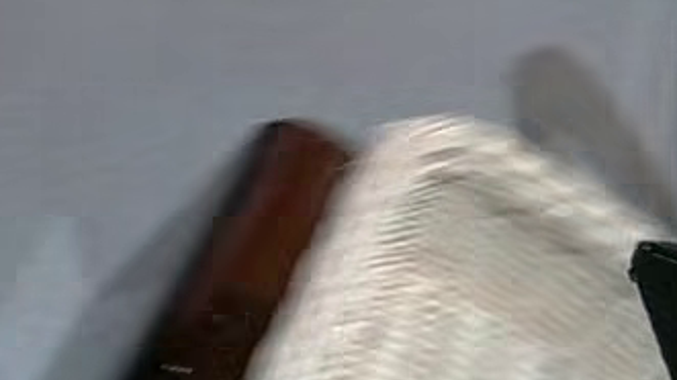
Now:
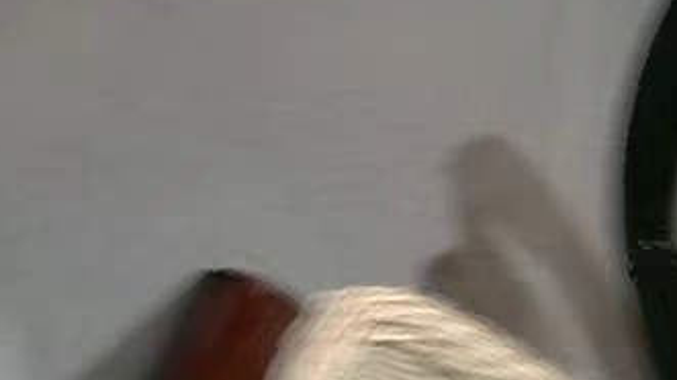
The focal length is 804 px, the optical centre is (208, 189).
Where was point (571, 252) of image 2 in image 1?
[635, 163]
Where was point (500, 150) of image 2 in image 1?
[565, 58]
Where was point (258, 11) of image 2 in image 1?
out of view
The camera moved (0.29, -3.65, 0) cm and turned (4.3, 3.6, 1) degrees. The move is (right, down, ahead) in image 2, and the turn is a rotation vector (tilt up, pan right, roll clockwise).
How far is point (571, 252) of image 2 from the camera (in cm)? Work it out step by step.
Same point in image 1: (635, 163)
Lens distortion: small
Corrected for the turn = (635, 163) rotated by (-4.3, -3.6, -1) degrees = (572, 216)
Shift in y = 216 - 252 = -36 px
Pixels from centre = 216 - 189 = 27 px
Depth = (focal length * move down - pixels from centre * move ahead) / shift = (804 * (-3.65) - 27 * 0) / (-36) = (-2934.6 - 0) / (-36) = -2934.6 / (-36) = 81.5 cm
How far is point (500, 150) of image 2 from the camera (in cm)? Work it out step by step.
Same point in image 1: (565, 58)
Lens distortion: small
Corrected for the turn = (565, 58) rotated by (-4.3, -3.6, -1) degrees = (501, 116)
Shift in y = 116 - 150 = -34 px
Pixels from centre = 116 - 189 = -73 px
Depth = (focal length * move down - pixels from centre * move ahead) / shift = (804 * (-3.65) - (-73) * 0) / (-34) = (-2934.6 - 0) / (-34) = -2934.6 / (-34) = 86.3 cm
